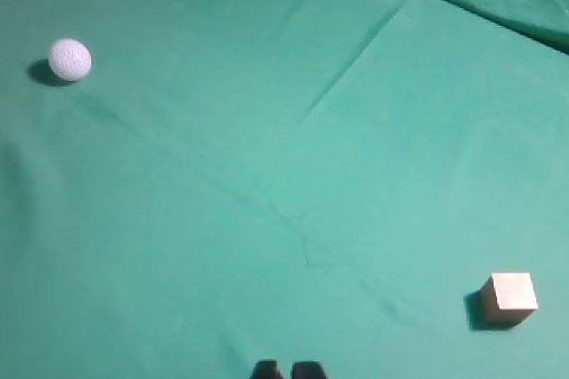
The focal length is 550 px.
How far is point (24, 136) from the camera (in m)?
0.559
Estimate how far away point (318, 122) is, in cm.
56.2
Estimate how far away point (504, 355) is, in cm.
43.5
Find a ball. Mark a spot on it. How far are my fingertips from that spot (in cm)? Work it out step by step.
Where the fingertips would meet: at (283, 351), depth ≈ 12.1 cm
Ball: at (70, 59), depth ≈ 57.3 cm
Forward = object depth − fingertip depth = 57.3 − 12.1 = 45.2 cm
Right of the fingertips ≈ -22.5 cm
Down from the fingertips ≈ -20.8 cm
Total distance = √(forward² + right² + down²) = √(45.2² + (-22.5)² + (-20.8)²) = 54.6 cm
